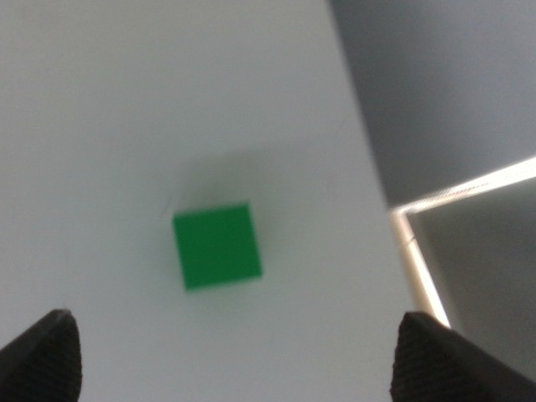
### Check the distance from my fingertips to the small matte bright-green cube at (215,236). (Unit: centimeters)
20.1 centimetres

